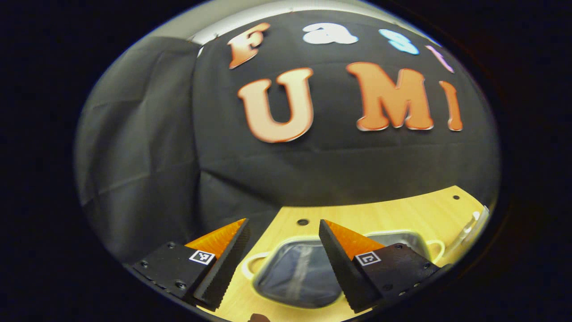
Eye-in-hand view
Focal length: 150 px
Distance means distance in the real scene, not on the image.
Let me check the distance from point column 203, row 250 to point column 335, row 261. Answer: 0.100 metres
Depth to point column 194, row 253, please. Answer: 0.061 metres
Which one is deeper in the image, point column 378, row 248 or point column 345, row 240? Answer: Point column 345, row 240
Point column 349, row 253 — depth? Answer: 0.076 metres
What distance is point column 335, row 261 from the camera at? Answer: 0.083 metres
